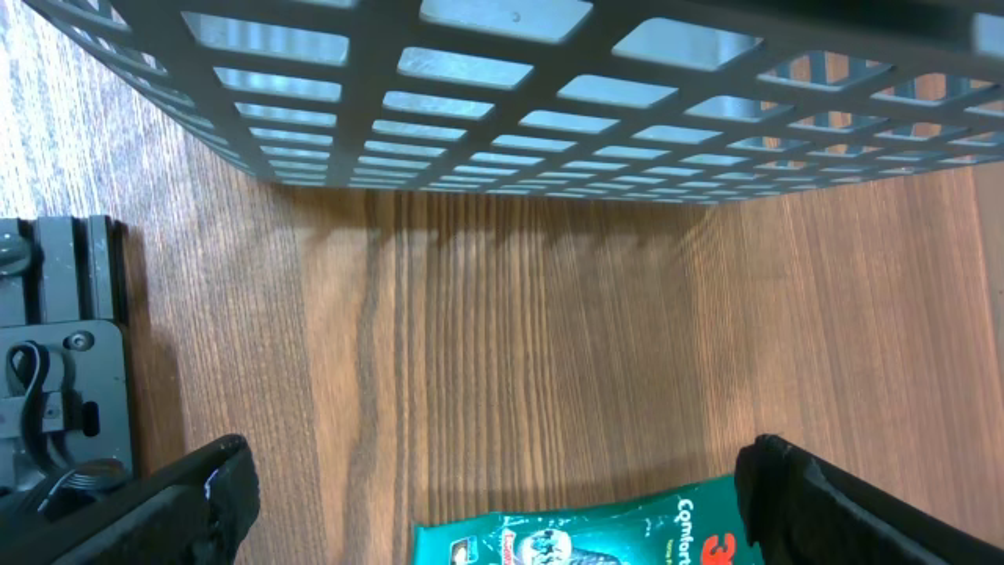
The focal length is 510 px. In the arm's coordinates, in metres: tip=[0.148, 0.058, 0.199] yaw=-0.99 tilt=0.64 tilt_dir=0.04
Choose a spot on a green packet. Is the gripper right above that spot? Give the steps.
Green packet: pixel (678, 526)
Where the gripper would land: (366, 368)
Offset right in the image ≈ 0.207 m
Offset up in the image ≈ -0.109 m
Image right, in the arm's axes = (cos(yaw), sin(yaw)) = (cos(-0.99), sin(-0.99)) = (0.549, -0.836)
Image up, in the arm's axes = (-sin(yaw), cos(yaw)) = (0.836, 0.549)
Move = offset right · image right + offset up · image up = 0.207 · (0.549, -0.836) + (-0.109) · (0.836, 0.549) = (0.023, -0.233) m
Goal = tip + move = (0.148, 0.058) + (0.023, -0.233) = (0.171, -0.175) m
Distance to move = √(0.023² + (-0.233)²) = 0.234 m
Lined up (within 0.02 m)? 0.234 ≥ 0.02, so no
